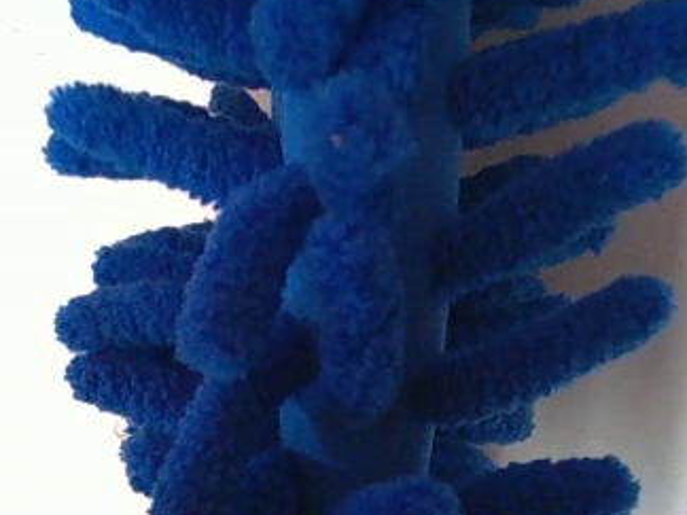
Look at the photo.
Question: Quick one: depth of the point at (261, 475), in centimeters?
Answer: Around 8.2 cm.

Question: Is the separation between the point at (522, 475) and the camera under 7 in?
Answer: yes

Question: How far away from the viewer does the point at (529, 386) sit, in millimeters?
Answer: Looks like 87 mm.

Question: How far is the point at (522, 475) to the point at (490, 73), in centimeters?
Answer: Best guess: 4.3 cm.

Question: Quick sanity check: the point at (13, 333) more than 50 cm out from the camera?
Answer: no

